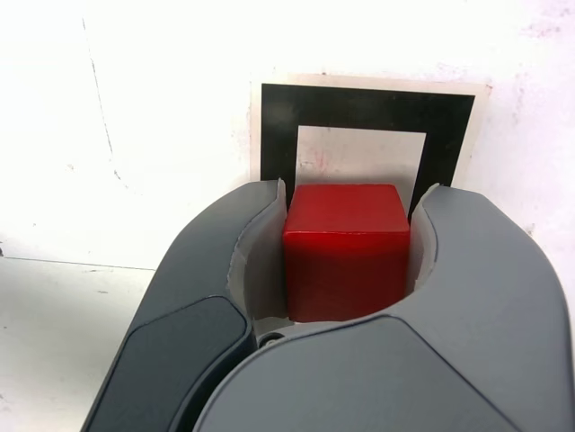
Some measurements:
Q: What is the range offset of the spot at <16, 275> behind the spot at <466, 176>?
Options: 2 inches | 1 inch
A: 2 inches
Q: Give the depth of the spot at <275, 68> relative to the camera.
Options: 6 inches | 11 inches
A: 6 inches
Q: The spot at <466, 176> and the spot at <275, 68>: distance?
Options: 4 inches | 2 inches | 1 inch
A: 4 inches
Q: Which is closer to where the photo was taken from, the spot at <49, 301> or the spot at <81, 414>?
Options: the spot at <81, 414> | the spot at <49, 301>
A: the spot at <49, 301>
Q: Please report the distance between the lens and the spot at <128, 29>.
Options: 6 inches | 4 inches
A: 6 inches
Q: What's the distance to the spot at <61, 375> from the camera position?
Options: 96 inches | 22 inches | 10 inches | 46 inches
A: 10 inches
